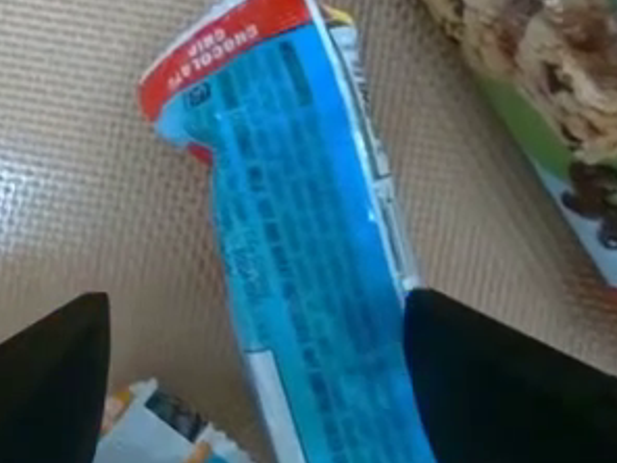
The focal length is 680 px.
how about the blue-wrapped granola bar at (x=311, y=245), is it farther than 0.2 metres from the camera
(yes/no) no
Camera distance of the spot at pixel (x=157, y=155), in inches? It's 4.9 inches away.
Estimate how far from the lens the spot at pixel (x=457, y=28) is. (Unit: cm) Estimated at 12.6 centimetres.
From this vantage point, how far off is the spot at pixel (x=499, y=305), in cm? About 13.8 centimetres from the camera.
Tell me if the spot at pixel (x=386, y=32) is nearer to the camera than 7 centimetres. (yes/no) no
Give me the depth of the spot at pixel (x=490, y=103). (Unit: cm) It's about 13.5 centimetres away.
